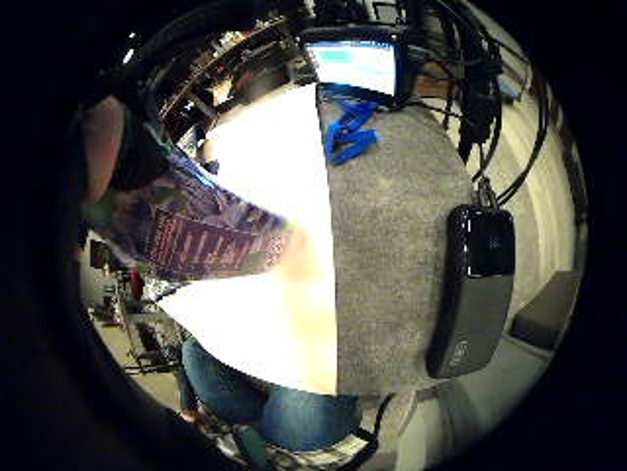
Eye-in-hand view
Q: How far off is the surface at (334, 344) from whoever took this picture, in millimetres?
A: 114
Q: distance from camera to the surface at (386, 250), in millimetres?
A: 118
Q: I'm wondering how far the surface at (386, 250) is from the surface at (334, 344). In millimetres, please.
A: 99
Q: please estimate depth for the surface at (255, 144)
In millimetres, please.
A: 191
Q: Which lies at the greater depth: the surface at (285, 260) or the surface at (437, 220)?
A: surface at (285, 260)
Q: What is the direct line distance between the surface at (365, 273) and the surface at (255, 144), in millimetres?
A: 221
